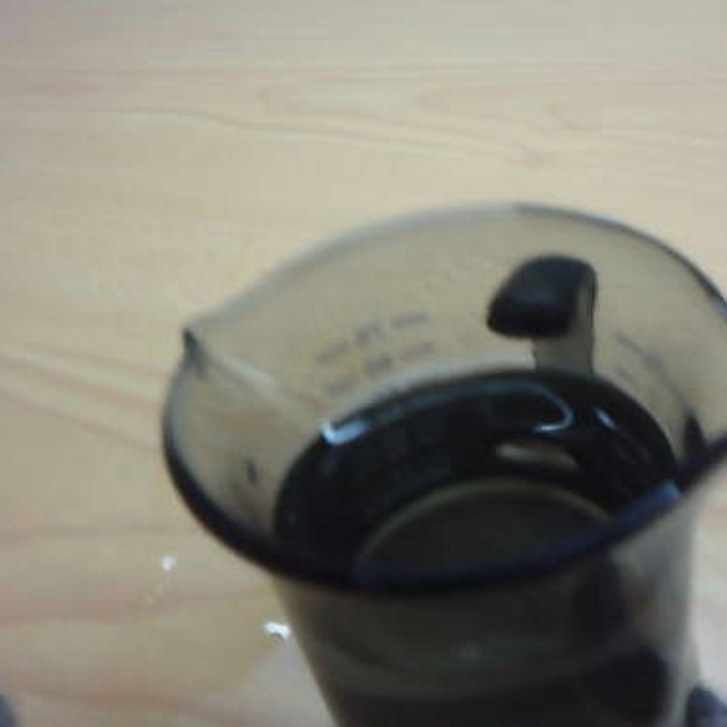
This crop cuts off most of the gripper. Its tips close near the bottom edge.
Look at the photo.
<question>To line the hand up with the measuring cup, how far left or right, and how far up or down? Reply in plain English.</question>
<answer>Centering the claw on the measuring cup means moving it 1.2 centimetres right and 1.1 centimetres up.</answer>
<question>If the end effector travels 9 centimetres straight along where it's pointed, does it stop short of the measuring cup?</question>
<answer>no</answer>
